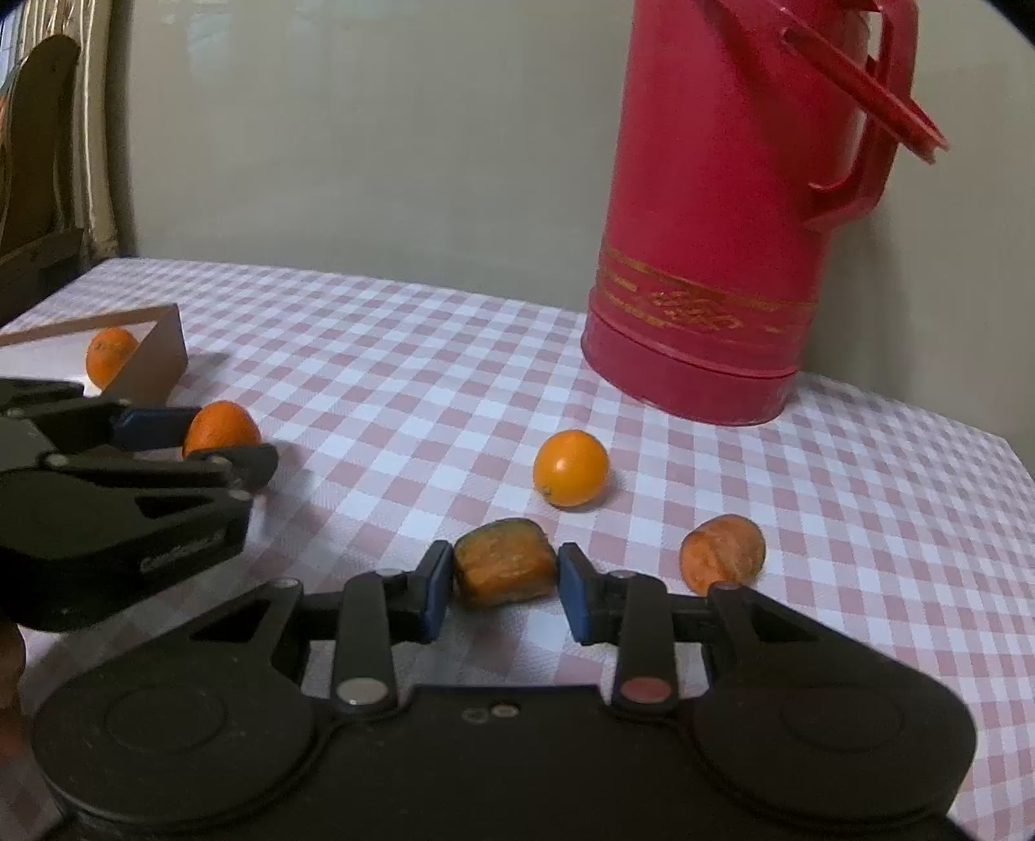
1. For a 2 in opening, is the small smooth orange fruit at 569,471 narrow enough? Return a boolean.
true
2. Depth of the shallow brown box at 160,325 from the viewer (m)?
That's 0.226 m.
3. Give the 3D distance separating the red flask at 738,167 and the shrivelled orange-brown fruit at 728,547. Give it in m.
I get 0.177 m.
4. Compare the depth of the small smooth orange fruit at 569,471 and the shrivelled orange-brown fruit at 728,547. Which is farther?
I'd go with the small smooth orange fruit.
